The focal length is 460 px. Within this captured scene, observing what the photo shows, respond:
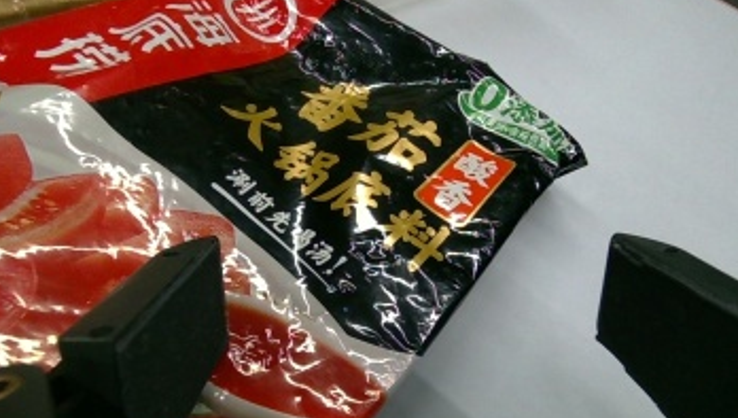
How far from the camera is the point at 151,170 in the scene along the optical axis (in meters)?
0.110

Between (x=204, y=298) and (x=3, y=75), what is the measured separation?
0.285ft

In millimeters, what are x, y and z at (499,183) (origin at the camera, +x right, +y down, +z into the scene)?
(38, -7, 134)

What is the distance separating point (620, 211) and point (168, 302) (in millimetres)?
177

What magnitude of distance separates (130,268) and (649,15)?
33.5 centimetres

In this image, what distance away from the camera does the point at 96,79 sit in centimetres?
11.7

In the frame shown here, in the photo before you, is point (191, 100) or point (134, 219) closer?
point (134, 219)

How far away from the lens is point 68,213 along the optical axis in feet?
0.316

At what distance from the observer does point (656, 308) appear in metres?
0.076

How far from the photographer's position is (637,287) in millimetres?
81

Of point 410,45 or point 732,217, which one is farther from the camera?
point 732,217

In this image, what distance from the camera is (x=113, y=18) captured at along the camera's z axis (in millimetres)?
136

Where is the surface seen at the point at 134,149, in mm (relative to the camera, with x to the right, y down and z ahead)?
(-56, -14, 111)

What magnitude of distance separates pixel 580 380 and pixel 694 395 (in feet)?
0.242

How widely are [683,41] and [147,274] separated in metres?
0.335

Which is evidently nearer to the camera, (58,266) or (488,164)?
(58,266)

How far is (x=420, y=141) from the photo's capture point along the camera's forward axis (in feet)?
0.458

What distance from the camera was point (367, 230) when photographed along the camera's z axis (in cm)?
11.9

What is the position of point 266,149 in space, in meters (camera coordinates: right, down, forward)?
(-0.029, -0.017, 0.132)

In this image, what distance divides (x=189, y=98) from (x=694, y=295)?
0.123 metres

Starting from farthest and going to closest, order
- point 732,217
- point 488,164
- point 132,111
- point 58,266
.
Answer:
point 732,217
point 488,164
point 132,111
point 58,266

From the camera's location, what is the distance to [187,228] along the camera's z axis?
0.351ft

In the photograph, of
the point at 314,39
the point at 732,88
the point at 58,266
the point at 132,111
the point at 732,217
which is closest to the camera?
the point at 58,266
